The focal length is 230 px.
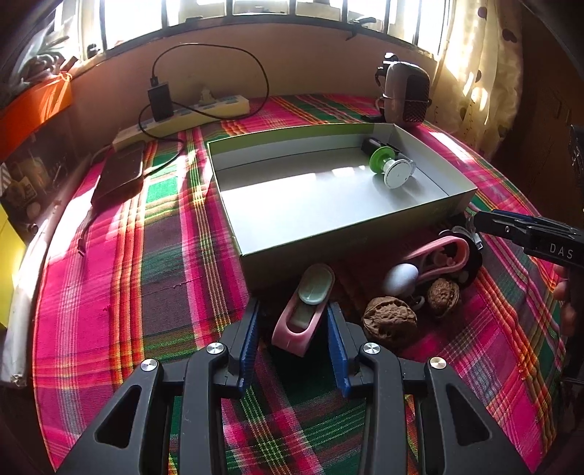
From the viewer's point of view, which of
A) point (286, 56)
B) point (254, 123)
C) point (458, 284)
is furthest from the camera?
point (286, 56)

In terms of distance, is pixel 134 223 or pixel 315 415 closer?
pixel 315 415

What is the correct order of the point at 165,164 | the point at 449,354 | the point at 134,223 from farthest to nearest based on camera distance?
the point at 165,164 > the point at 134,223 > the point at 449,354

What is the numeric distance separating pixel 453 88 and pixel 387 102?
0.507m

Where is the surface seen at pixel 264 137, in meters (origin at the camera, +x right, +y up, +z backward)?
(-0.028, 0.113, -0.209)

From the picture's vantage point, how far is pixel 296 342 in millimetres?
101

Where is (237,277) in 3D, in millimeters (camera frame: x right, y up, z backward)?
(-36, -19, -143)

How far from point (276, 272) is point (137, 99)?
494 millimetres

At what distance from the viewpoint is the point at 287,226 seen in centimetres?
17.0

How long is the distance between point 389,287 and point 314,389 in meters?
0.071

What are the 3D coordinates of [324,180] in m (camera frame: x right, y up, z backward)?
(0.032, 0.065, -0.210)

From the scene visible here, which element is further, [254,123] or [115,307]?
[254,123]

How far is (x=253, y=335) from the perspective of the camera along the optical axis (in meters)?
0.095

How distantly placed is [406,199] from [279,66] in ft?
1.448

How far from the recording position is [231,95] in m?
0.409

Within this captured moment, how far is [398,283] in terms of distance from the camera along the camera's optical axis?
0.119 metres

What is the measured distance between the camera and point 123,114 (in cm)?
31.9

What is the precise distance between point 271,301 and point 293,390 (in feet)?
0.178

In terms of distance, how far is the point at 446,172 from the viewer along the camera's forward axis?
20.4 centimetres

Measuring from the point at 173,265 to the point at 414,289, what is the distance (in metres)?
0.163

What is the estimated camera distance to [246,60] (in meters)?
0.358

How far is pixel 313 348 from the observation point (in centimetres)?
11.6

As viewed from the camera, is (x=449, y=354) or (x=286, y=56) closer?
(x=449, y=354)
